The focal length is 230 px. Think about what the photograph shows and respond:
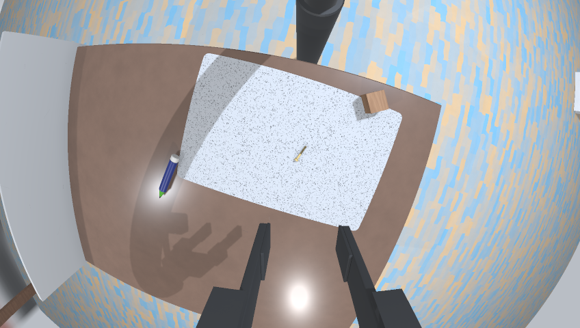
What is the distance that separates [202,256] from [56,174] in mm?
495

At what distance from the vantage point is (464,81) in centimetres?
92.6

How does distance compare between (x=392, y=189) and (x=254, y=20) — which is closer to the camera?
(x=392, y=189)

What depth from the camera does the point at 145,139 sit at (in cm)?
42.6

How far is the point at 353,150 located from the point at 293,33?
0.76 meters

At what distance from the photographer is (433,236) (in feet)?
3.73

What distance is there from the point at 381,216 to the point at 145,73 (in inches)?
23.21

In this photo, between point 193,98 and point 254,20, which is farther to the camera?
point 254,20

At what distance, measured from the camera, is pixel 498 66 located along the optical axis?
0.88m

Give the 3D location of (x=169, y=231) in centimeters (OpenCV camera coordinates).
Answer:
(-28.5, 16.1, 47.6)

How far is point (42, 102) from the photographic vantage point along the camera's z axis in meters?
0.31

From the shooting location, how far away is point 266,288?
19.81 inches

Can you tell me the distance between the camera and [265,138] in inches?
16.46

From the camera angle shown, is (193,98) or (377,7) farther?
(377,7)

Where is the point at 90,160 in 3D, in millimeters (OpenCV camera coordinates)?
(-526, -8, 443)

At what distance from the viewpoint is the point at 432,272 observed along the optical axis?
120.5 centimetres

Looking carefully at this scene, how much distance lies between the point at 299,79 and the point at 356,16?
78.9 centimetres

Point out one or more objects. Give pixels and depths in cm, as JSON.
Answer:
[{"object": "block", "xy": [375, 102], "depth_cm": 36.3}, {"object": "marker", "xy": [168, 174], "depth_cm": 42.3}, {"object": "bolt", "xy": [299, 154], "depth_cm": 41.8}]
